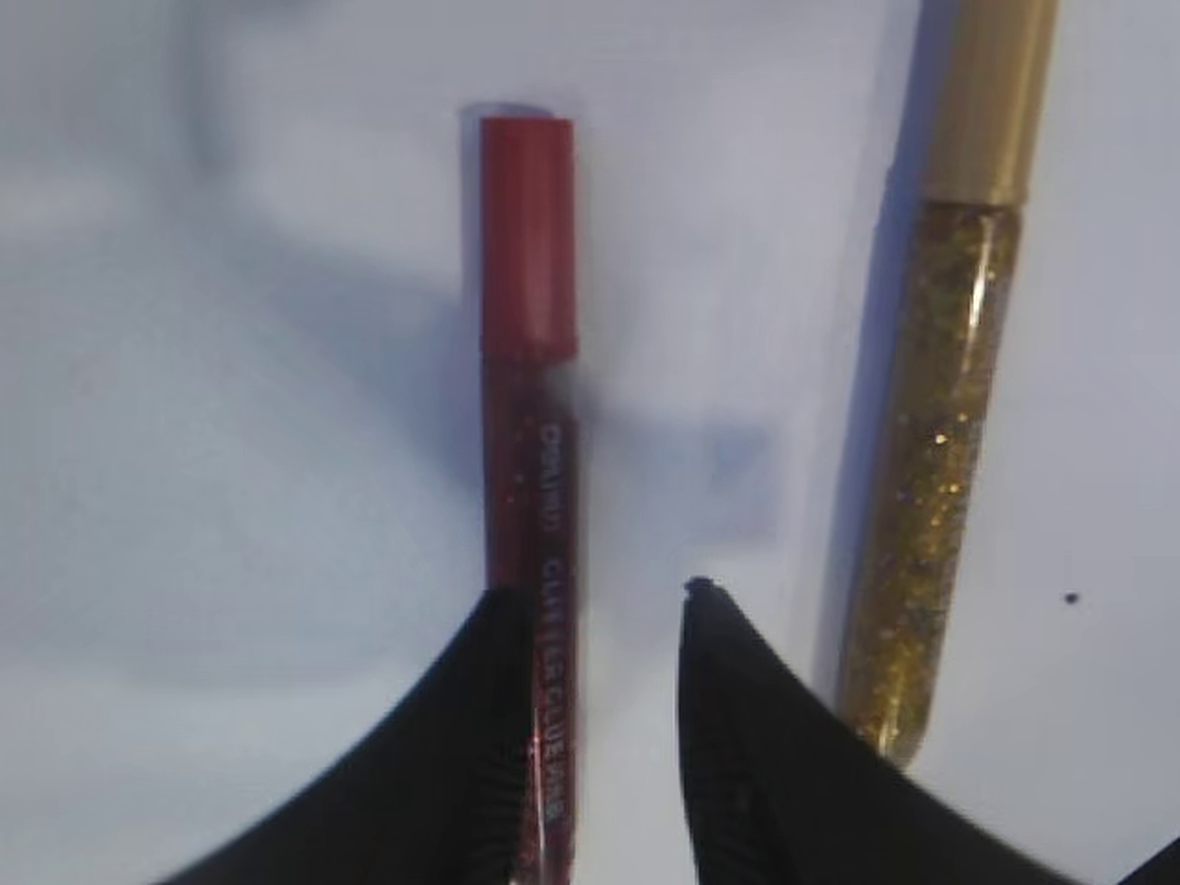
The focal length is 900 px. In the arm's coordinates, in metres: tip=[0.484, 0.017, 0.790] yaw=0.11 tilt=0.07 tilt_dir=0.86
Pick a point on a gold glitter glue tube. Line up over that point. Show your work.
Gold glitter glue tube: at (961, 266)
Spot straight below the gripper: (597, 551)
Error right in the picture ≈ 0.050 m
Error up in the picture ≈ 0.048 m
Picture right, in the arm's axes = (cos(yaw), sin(yaw)) = (cos(0.11), sin(0.11)) = (0.994, 0.110)
Picture up, in the arm's axes = (-sin(yaw), cos(yaw)) = (-0.110, 0.994)
Move = error right × picture right + error up × picture up = 0.050 × (0.994, 0.110) + 0.048 × (-0.110, 0.994) = (0.044, 0.053) m
Target = tip + move = (0.484, 0.017) + (0.044, 0.053) = (0.528, 0.070) m
Distance to move = √(0.044² + 0.053²) = 0.069 m
Lined up to begin with (within 0.02 m)? 0.069 ≥ 0.02, so no
